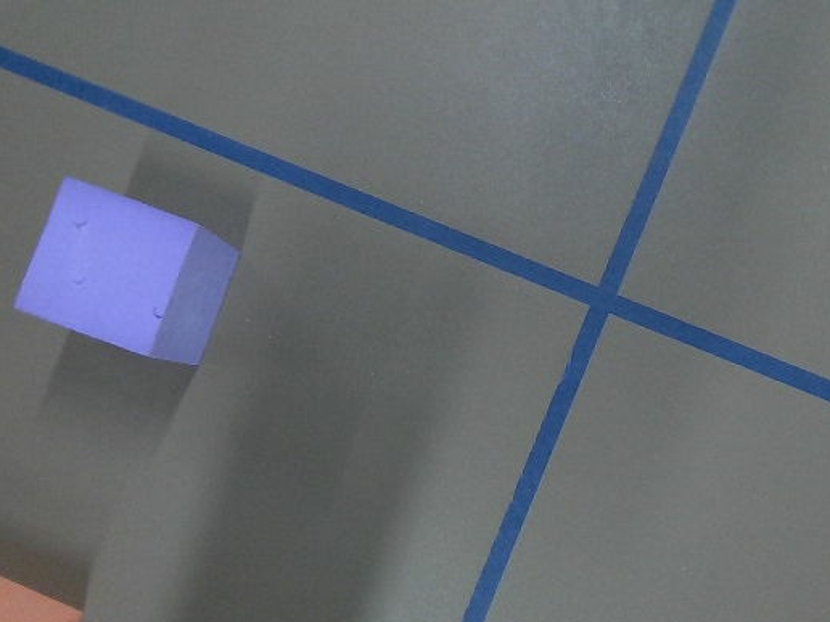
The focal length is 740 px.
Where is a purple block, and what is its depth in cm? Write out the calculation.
Position in the image: (124, 272)
Edges: (104, 340), (153, 209)
Apparent size = sqrt((153 - 104)^2 + (340 - 209)^2) = 140 px
Physical size: about 5.8 cm
Depth = focal length * physical size / apparent size = 740 * 5.8 / 140 = 30.7 cm
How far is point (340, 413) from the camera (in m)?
0.365
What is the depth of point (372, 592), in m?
0.361
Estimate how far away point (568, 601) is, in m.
0.361
